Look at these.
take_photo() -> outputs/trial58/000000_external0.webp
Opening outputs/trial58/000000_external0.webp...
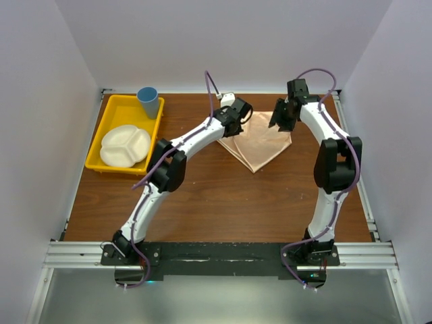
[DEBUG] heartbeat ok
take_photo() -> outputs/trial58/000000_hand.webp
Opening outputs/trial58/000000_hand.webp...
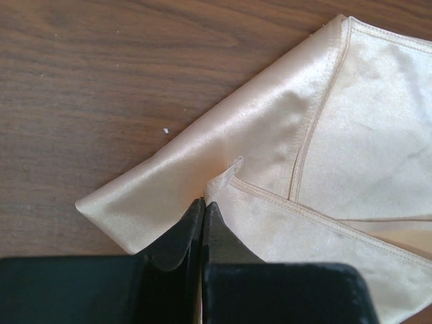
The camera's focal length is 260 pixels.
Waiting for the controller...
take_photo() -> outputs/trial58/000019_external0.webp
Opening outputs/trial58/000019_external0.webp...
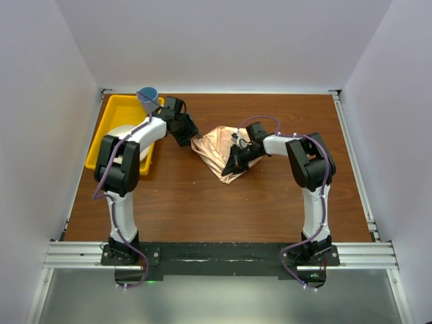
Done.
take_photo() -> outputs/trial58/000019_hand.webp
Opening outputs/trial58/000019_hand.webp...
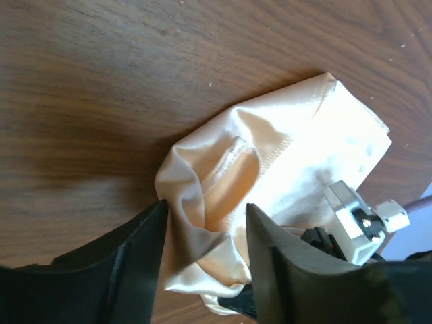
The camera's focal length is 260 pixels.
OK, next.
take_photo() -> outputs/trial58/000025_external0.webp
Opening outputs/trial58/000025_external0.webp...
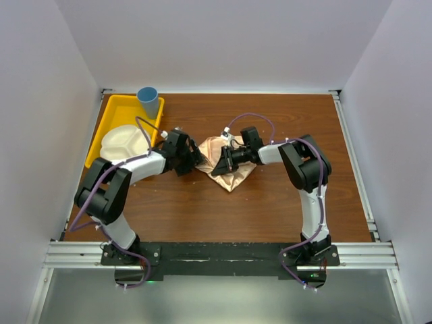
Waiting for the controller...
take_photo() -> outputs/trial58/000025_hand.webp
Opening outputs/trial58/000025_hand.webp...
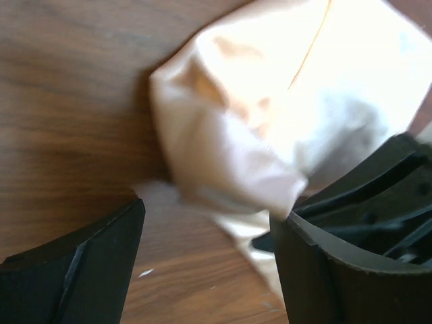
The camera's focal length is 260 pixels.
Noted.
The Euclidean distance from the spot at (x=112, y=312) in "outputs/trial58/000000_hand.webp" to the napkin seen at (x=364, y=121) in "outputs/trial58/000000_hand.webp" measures 22.7 centimetres.
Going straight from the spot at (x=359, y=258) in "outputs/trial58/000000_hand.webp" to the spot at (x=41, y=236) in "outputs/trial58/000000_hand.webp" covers 24.5 centimetres.
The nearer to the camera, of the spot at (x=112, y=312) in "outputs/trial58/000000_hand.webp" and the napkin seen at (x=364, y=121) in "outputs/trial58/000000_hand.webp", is the spot at (x=112, y=312) in "outputs/trial58/000000_hand.webp".
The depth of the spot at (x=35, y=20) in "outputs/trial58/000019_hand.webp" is 10.6 centimetres.
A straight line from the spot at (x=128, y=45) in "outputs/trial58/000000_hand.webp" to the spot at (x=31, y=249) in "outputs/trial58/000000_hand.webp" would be 15.3 centimetres long.
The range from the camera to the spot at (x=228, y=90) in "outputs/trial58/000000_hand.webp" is 18.9 centimetres.
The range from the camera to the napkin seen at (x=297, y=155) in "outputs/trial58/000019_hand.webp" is 23.2 centimetres.
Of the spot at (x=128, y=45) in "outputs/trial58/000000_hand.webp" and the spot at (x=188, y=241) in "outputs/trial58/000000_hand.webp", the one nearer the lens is the spot at (x=188, y=241) in "outputs/trial58/000000_hand.webp".
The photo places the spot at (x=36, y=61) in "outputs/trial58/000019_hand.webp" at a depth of 11.3 centimetres.
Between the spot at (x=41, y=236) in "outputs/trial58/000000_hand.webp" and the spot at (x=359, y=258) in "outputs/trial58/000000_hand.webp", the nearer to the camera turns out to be the spot at (x=41, y=236) in "outputs/trial58/000000_hand.webp".
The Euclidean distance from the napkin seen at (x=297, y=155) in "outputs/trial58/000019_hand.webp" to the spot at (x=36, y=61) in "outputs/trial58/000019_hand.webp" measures 19.3 centimetres.
